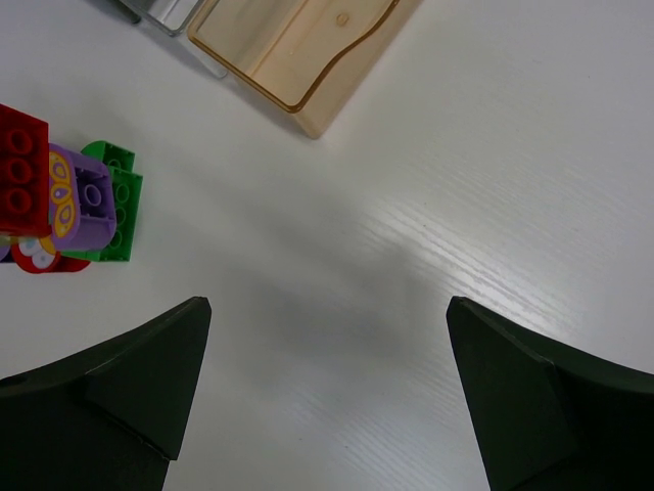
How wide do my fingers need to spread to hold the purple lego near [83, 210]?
1.4 in

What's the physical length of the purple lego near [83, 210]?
2.3 in

